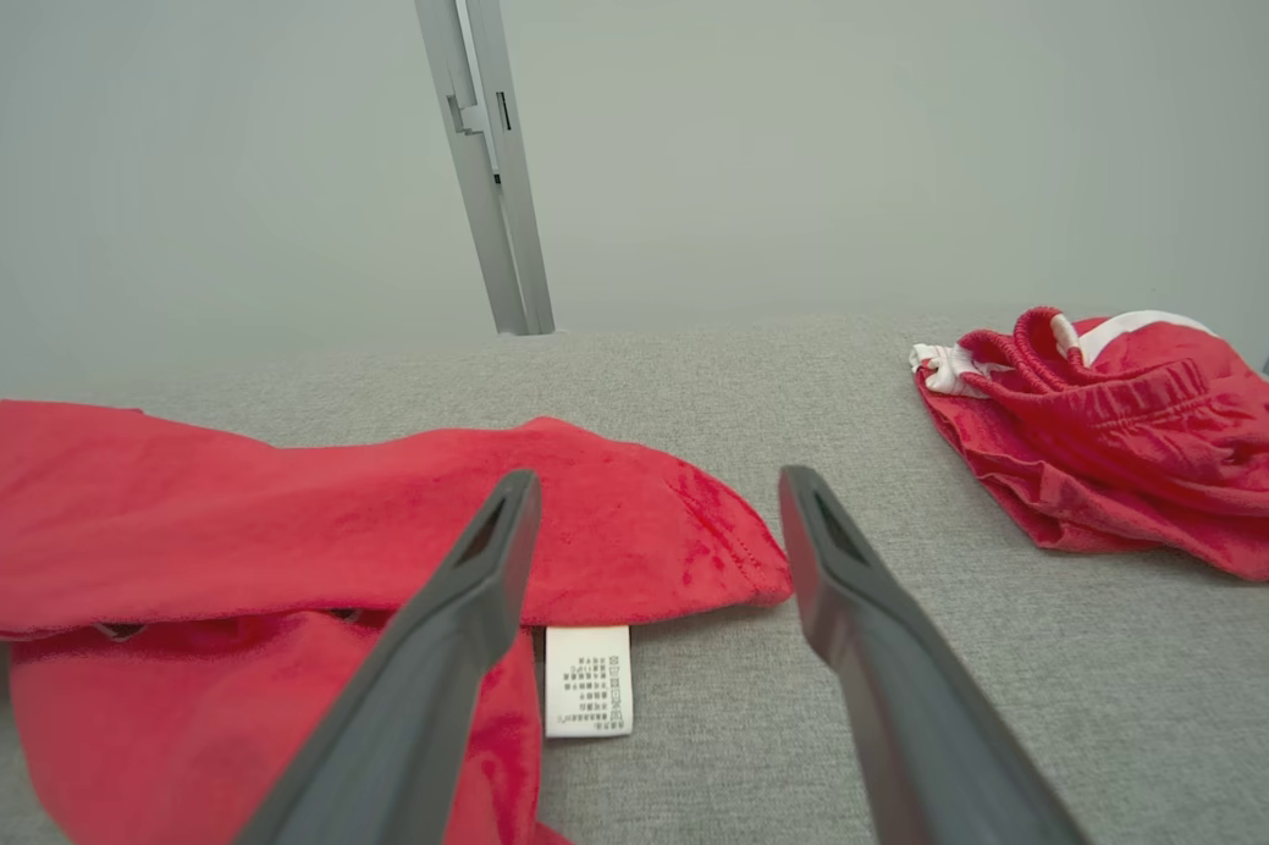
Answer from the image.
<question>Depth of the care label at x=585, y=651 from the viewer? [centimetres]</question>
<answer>18.7cm.</answer>
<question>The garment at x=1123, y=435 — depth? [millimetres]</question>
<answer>210mm.</answer>
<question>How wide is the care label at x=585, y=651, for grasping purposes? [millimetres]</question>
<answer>26mm.</answer>
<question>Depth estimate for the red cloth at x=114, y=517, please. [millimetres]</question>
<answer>209mm.</answer>
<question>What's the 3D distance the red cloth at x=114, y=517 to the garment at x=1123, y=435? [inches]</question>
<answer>14.2in.</answer>
